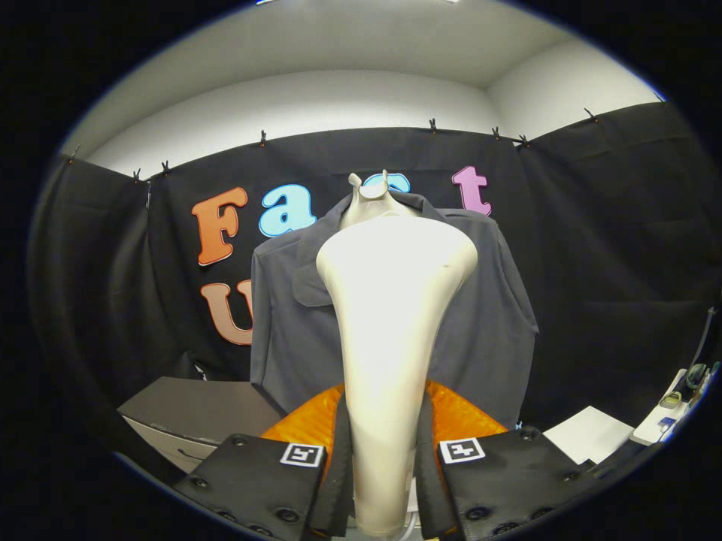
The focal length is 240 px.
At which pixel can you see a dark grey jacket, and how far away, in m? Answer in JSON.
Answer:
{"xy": [489, 323], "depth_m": 0.329}

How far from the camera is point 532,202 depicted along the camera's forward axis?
0.99 metres

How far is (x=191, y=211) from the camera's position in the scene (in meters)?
0.88

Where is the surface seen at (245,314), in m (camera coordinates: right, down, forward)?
(-0.518, 0.220, 0.976)

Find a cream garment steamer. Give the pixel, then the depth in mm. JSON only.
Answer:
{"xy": [390, 301], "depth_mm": 107}

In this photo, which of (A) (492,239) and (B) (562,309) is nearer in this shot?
(A) (492,239)

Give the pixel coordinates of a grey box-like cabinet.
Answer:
(195, 413)

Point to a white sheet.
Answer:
[586,432]

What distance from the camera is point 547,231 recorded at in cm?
93.7

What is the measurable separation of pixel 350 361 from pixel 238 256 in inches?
38.72

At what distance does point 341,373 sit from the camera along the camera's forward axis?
310 millimetres

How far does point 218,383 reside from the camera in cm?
54.7

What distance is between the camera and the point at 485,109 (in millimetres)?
1091

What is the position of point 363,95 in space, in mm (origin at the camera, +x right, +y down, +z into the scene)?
(-19, -1141, 1011)

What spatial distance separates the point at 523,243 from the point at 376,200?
1.01 metres

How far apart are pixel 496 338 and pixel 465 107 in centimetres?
156.9

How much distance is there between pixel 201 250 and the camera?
913 mm

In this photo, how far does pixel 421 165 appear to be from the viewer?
3.148 ft

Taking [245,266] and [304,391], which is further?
[245,266]

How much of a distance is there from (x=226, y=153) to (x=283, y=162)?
317 mm

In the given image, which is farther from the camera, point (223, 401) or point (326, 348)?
point (223, 401)
